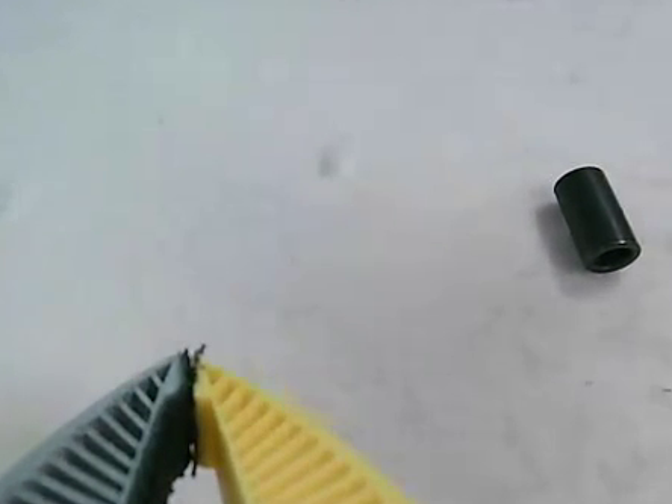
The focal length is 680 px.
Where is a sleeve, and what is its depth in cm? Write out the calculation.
Pixel: (598, 221)
Edge pixels: (571, 172), (618, 270)
Size in the image = sqrt((618 - 571)^2 + (270 - 172)^2) = 109 px
Real size ≈ 3.7 cm
Distance from the camera = focal length * real size / size in the image = 680 * 3.7 / 109 = 23.1 cm
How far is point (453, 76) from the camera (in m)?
0.298
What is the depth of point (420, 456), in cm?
20.8
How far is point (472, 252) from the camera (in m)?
0.246
